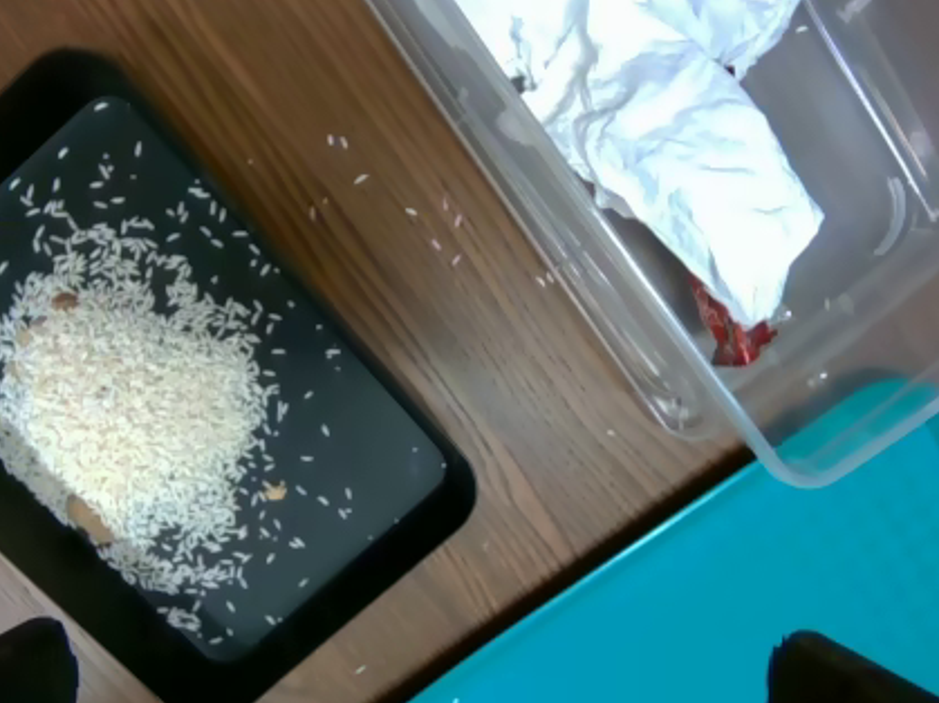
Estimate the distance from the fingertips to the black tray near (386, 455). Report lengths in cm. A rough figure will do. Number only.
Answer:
28
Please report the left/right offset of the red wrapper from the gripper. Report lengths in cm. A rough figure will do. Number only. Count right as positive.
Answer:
14
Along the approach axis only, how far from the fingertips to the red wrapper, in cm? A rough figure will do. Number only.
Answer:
24
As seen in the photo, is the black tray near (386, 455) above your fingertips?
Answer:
yes
